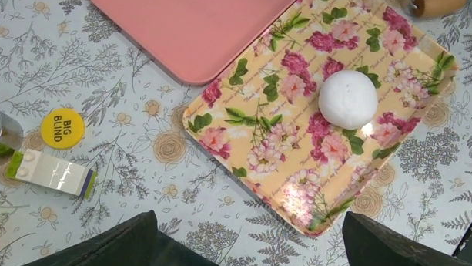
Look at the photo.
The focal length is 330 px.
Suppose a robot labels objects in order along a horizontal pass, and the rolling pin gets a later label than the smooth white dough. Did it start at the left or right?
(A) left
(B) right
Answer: A
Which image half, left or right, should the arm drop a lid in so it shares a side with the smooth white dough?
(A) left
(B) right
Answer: B
